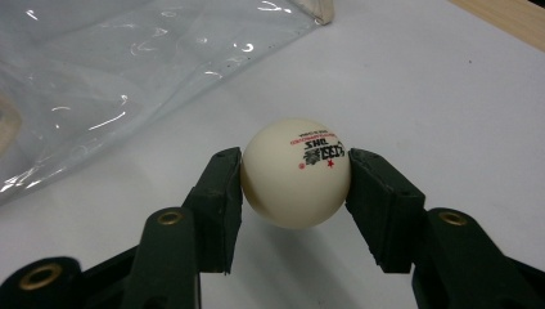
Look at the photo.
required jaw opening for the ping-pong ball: 0.032 metres
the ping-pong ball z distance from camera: 0.073 metres
